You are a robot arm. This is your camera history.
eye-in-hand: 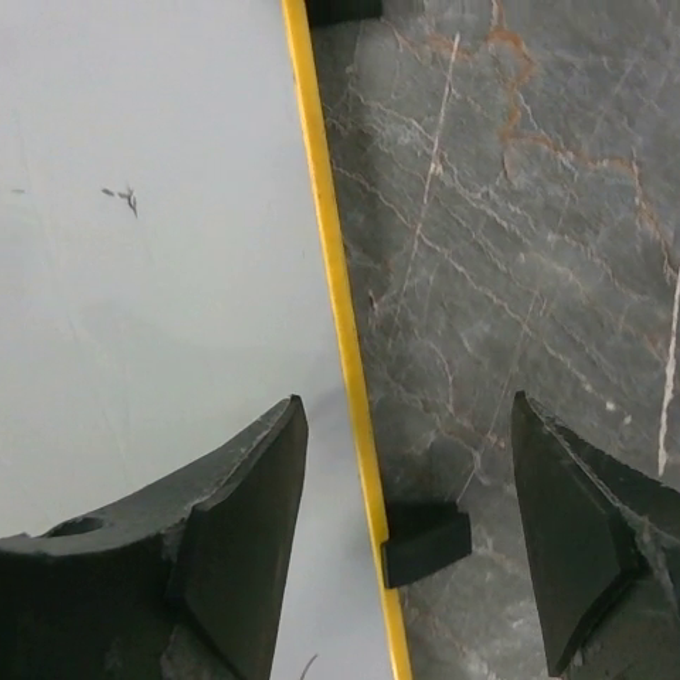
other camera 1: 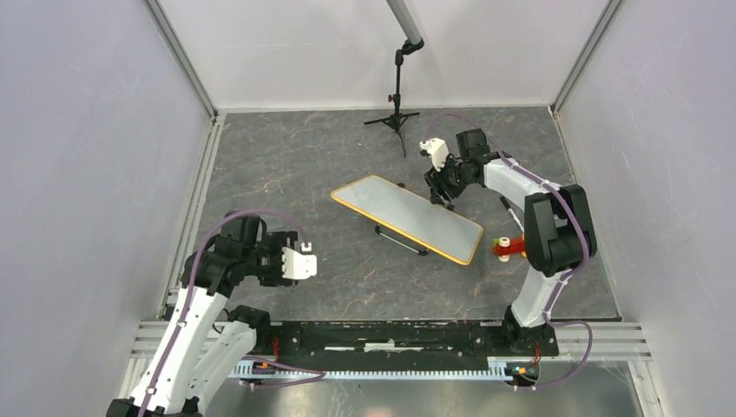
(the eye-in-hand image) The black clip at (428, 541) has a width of 2.6 cm.
